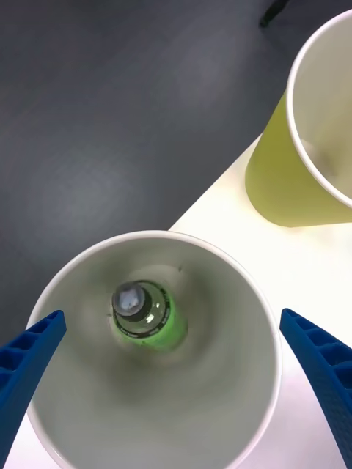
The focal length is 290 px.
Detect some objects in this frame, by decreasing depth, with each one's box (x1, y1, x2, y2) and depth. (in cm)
white cup: [29, 232, 281, 469], 29.3 cm
yellow-green cup: [246, 10, 352, 226], 27.3 cm

